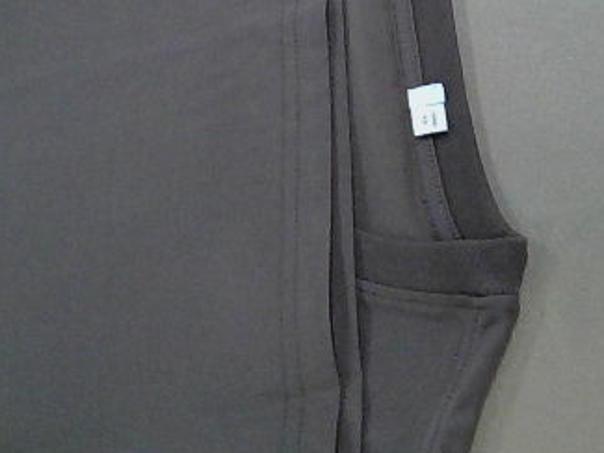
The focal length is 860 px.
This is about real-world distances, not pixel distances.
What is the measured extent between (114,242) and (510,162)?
0.159m

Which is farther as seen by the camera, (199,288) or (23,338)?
(23,338)

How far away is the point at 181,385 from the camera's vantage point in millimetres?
318

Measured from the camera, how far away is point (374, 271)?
0.298 metres

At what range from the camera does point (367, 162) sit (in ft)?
1.014

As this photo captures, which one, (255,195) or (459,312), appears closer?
(459,312)

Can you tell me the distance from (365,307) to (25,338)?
0.144 meters

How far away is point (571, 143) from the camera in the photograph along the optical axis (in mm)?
279

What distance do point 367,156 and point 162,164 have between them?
3.45 inches

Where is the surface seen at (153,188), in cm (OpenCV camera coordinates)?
(-5.9, -1.5, 34.6)

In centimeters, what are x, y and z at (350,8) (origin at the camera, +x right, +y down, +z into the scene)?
(1.9, -8.5, 32.8)

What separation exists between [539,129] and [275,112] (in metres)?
0.102

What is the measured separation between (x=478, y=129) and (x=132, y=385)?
6.19 inches

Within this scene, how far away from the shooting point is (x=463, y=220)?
0.944 feet

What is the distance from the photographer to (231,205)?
1.079ft

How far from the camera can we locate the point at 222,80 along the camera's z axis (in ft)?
1.133

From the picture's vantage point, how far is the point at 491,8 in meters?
0.304

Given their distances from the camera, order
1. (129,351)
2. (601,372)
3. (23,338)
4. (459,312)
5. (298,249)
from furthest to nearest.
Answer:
(23,338) → (129,351) → (298,249) → (459,312) → (601,372)

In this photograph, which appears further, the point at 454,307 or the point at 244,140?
the point at 244,140

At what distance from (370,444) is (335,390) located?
2.1 centimetres

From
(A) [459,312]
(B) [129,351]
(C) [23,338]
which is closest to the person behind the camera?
(A) [459,312]

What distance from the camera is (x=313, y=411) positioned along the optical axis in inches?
11.57

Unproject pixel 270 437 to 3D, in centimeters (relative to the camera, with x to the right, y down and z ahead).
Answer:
(-1.0, 7.1, 29.8)
